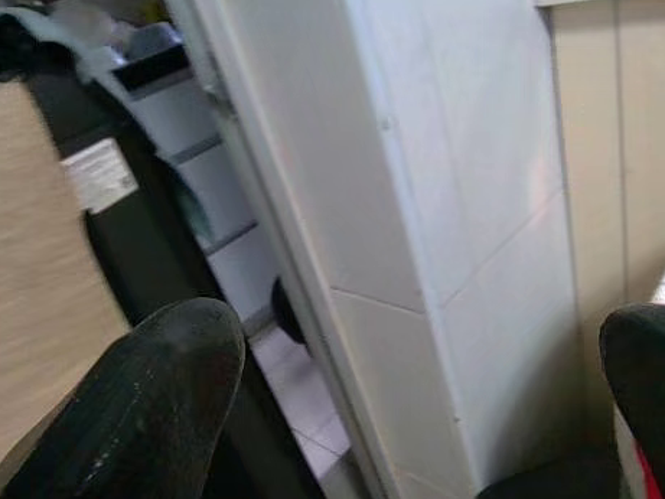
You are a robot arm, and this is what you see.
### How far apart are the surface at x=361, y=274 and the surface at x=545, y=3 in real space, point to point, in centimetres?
I get 28.7 cm.

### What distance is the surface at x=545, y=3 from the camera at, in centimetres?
Somewhere near 49.7 cm.

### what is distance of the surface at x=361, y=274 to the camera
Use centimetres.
About 50.0 cm.

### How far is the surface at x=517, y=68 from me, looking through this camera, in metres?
0.504 m.

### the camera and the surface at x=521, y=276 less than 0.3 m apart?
Nope

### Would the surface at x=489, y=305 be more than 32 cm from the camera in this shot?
Yep

